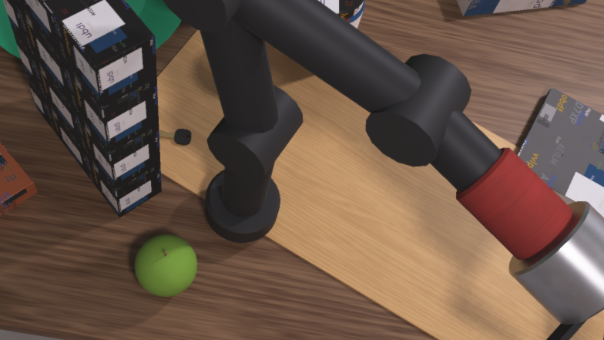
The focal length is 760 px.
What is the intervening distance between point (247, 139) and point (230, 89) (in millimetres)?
57

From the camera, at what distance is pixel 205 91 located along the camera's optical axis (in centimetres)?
91.5

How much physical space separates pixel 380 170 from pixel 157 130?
29.2cm

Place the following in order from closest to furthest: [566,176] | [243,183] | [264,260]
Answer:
[243,183]
[264,260]
[566,176]

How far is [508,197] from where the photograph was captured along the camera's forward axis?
58.6 centimetres

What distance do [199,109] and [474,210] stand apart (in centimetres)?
40.9

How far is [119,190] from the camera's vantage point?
773 millimetres

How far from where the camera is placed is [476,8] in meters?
1.023

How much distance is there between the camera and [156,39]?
92.1 cm

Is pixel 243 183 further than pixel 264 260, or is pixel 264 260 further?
pixel 264 260

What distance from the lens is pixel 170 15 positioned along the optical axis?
37.11 inches

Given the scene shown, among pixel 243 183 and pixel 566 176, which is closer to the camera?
pixel 243 183

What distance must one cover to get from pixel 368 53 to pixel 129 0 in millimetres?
490

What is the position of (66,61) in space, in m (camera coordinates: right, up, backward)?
(-0.198, 0.091, -0.635)

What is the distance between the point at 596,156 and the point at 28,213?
674mm

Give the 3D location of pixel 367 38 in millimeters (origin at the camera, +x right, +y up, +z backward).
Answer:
(50, 100, -578)

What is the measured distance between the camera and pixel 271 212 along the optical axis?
0.816 meters

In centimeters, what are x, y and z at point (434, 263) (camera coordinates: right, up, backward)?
(15.0, -10.5, -85.6)

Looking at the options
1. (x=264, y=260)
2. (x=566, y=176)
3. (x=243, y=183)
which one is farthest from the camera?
(x=566, y=176)

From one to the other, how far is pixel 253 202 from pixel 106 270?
6.85 inches

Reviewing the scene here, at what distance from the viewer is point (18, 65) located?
35.30 inches

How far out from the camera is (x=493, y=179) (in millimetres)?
586
